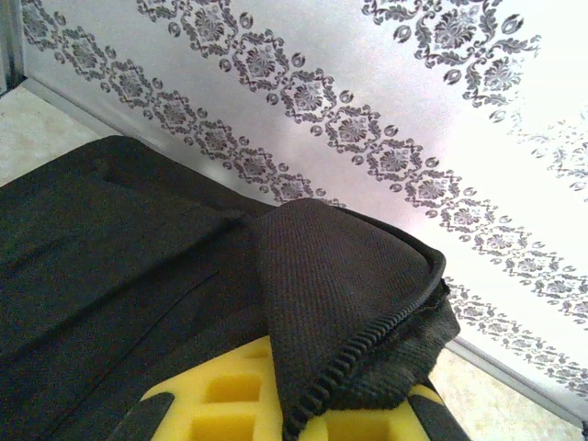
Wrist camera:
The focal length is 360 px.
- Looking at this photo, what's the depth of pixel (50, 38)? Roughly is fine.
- Around 0.42 meters.
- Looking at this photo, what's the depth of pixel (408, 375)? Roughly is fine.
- Around 0.07 meters.
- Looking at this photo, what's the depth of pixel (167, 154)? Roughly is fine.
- Around 0.51 meters.
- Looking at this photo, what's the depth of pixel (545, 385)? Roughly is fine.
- Around 0.68 meters.
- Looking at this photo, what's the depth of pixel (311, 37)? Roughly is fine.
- Around 0.33 meters.
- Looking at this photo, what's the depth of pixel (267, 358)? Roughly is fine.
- Around 0.08 meters.
